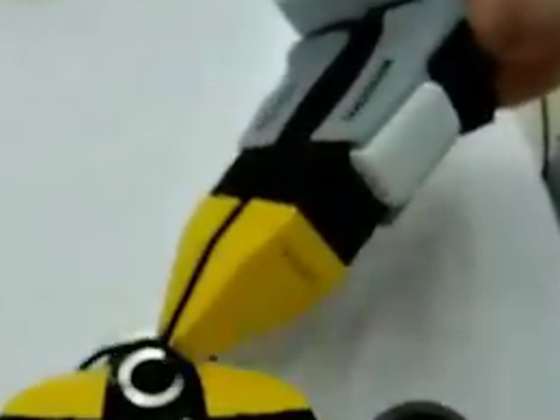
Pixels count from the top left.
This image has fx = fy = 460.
Question: Depth to the point at (x=158, y=367), please. Answer in centimeters. Reply in plain English.
Answer: 12.6 cm.

Question: If you measured from the camera, would the point at (x=371, y=80) or the point at (x=160, y=110) be closer? Reply in plain English.
Answer: The point at (x=371, y=80), it seems.

Question: What's the range from the camera to the point at (x=395, y=390) in centimeters? Reply in plain English.
Answer: I'd estimate 15.1 cm.

Question: quick check: the point at (x=434, y=339) or the point at (x=7, y=350) closer to cam? Reply in plain English.
Answer: The point at (x=7, y=350), I think.

